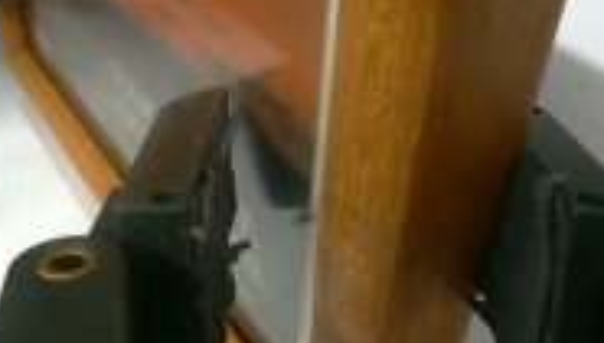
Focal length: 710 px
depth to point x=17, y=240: 191 mm
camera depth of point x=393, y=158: 69 mm
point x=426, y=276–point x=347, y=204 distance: 14 mm
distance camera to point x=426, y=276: 82 mm
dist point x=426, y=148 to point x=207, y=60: 46 mm
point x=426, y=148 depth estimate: 69 mm
